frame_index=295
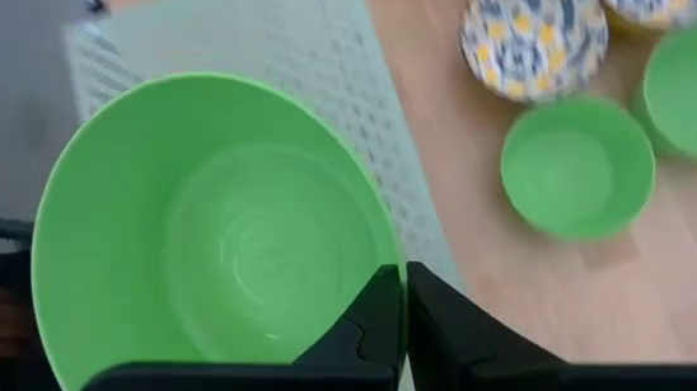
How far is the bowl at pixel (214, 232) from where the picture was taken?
16.0 centimeters.
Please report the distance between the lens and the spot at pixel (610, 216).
34.4 centimeters.
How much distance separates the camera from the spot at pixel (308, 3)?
28.9 centimeters.
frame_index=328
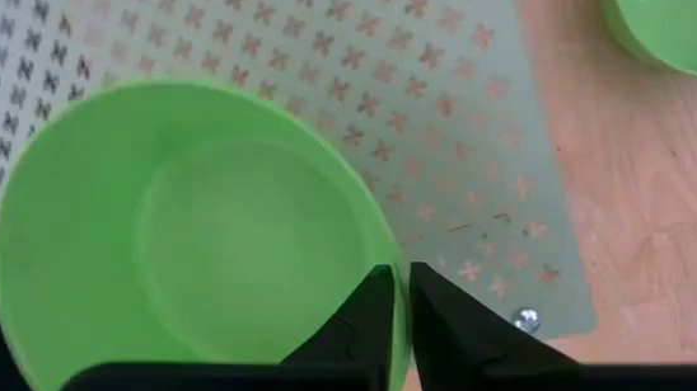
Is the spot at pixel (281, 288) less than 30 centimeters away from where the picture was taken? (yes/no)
Yes.
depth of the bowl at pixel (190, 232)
15.6 centimeters.
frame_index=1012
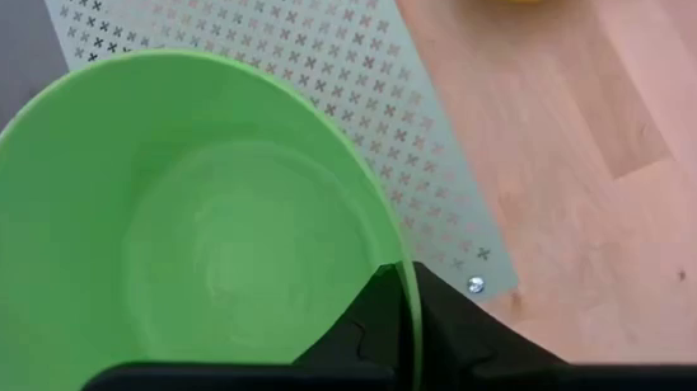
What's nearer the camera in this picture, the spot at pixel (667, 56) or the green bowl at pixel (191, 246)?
The green bowl at pixel (191, 246).
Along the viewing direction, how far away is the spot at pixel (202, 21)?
27.2 centimeters.
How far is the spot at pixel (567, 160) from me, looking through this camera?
35.5 centimeters.
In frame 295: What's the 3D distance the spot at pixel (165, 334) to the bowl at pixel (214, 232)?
4.1 centimeters.
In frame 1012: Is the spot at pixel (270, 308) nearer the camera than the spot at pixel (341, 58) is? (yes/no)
Yes.
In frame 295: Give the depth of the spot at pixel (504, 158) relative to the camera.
36.7 centimeters.
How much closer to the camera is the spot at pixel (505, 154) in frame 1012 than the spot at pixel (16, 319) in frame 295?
12.6 centimeters.
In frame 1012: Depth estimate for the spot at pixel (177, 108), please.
12.5 centimeters.
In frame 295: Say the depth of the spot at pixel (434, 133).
40.3 centimeters.
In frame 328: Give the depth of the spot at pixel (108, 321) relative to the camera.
14.3 centimeters.
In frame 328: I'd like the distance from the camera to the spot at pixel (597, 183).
26.3 centimeters.
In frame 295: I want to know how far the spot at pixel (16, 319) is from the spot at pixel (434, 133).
52.9 centimeters.
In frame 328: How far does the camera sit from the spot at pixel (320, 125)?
14.5 centimeters.
